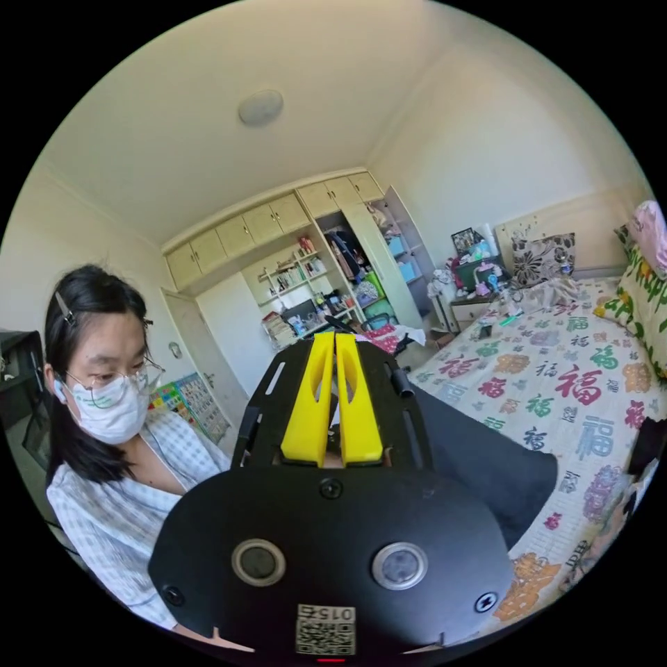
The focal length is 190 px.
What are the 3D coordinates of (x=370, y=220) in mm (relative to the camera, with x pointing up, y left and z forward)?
(1651, -503, 2413)

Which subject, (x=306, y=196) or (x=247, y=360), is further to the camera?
(x=247, y=360)

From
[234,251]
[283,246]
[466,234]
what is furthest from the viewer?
[283,246]

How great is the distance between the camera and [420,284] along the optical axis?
2797mm

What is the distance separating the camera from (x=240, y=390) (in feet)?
8.865

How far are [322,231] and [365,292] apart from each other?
1083mm

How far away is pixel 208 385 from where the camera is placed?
1.828 m

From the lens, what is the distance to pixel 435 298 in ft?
6.741

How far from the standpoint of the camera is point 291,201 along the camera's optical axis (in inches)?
86.67

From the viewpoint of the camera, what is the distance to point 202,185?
133.1 centimetres

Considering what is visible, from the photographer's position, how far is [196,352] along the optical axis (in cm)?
190.3

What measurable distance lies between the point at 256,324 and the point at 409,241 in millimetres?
2576

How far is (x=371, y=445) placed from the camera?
0.061m

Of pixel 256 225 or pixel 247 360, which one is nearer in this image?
pixel 256 225

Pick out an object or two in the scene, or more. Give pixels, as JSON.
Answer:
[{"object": "black t-shirt", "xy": [479, 465]}, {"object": "checked shirt", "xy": [118, 500]}]

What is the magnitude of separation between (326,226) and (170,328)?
235.4cm

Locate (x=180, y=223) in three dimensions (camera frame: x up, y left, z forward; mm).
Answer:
(1352, 1800, 1623)

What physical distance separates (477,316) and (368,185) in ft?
7.809
